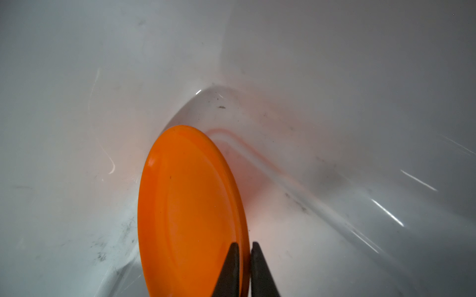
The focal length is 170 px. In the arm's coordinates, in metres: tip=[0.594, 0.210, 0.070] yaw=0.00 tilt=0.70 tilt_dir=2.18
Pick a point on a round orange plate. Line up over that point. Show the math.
Round orange plate: at (191, 205)
Where the gripper would land: (264, 226)
Offset right in the picture ≈ -0.057 m
Offset up in the picture ≈ 0.014 m
Picture right, in the arm's axes = (cos(yaw), sin(yaw)) = (cos(0.00), sin(0.00)) = (1.000, 0.000)
Picture up, in the arm's axes = (-sin(yaw), cos(yaw)) = (0.000, 1.000)
Move = offset right × picture right + offset up × picture up = -0.057 × (1.000, 0.000) + 0.014 × (0.000, 1.000) = (-0.057, 0.014) m
New position = tip + move = (0.594, 0.210) + (-0.057, 0.014) = (0.537, 0.224) m
Length of the move = √((-0.057)² + 0.014²) = 0.059 m
Already lined up (within 0.02 m)? 0.059 ≥ 0.02, so no
